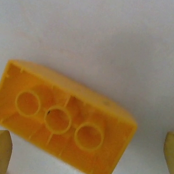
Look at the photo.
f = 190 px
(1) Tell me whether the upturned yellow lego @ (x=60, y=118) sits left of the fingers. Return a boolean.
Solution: true
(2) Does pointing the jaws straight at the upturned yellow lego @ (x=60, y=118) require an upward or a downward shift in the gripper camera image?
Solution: Up from the camera's view.
